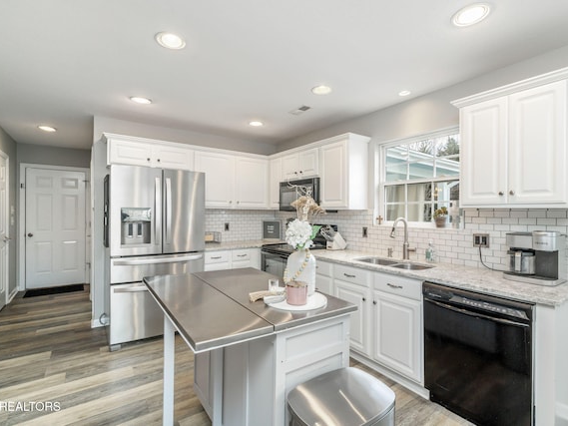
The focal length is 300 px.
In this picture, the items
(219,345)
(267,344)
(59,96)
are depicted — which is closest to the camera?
(219,345)

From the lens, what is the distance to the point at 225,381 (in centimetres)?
173

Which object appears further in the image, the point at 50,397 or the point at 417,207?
the point at 417,207

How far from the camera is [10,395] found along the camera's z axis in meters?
2.28

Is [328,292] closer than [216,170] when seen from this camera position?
Yes

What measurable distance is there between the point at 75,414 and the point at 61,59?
100.0 inches

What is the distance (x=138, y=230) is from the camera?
3.18 metres

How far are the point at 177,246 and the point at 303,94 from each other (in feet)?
6.95

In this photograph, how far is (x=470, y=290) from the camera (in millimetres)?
1901

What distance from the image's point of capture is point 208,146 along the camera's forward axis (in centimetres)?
438

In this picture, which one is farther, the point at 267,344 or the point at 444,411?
the point at 444,411

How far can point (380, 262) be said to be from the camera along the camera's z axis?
3.02 meters

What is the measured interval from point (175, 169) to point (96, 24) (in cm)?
185

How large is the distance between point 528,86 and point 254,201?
10.8 feet

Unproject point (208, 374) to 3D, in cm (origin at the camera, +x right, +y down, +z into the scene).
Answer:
(-48, 103, 192)

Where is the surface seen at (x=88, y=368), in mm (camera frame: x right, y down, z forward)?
(-1716, 1368, 2666)

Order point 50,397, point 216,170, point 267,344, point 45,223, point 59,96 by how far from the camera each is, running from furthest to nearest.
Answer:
point 45,223 → point 216,170 → point 59,96 → point 50,397 → point 267,344

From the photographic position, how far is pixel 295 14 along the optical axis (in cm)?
174

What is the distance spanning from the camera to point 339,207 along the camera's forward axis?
3.37 meters

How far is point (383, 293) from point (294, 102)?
208 centimetres

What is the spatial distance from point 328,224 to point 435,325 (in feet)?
6.56

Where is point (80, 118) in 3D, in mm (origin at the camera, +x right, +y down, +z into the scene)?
(-2473, -1152, 3693)

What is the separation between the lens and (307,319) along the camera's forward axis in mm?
1312
